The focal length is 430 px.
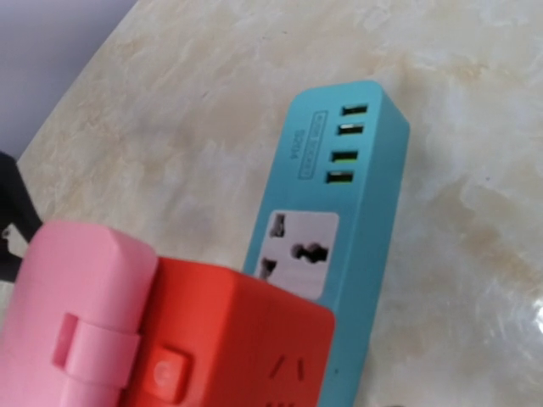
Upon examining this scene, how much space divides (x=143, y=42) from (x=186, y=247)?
266 millimetres

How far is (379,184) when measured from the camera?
169 mm

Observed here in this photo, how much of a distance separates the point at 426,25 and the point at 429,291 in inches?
5.43

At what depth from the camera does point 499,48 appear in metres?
0.178

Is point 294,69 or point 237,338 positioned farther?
point 294,69

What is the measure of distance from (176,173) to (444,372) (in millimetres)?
210

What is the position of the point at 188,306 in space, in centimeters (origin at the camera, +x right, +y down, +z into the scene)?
(-1.9, 2.5, 10.5)

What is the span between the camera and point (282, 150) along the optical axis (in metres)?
0.193

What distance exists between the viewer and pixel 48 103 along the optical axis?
1.793 ft

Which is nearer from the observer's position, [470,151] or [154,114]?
[470,151]

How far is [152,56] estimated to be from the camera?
0.393m

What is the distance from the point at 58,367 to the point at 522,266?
5.97 inches

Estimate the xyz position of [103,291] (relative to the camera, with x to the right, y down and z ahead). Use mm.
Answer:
(-40, 21, 102)

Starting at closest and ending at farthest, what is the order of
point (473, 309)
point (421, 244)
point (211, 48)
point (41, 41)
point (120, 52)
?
point (473, 309) → point (421, 244) → point (211, 48) → point (120, 52) → point (41, 41)

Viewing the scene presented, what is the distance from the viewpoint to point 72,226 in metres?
0.117

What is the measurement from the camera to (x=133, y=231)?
0.297m

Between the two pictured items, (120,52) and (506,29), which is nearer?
(506,29)

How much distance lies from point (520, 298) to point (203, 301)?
0.111m

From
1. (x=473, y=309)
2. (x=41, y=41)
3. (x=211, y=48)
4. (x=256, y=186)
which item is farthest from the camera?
(x=41, y=41)

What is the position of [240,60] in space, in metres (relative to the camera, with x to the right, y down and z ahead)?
(-0.019, -0.102, 0.298)

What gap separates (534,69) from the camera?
16.4 cm

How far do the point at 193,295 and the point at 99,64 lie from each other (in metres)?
0.456

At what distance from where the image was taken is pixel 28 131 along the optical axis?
560 millimetres
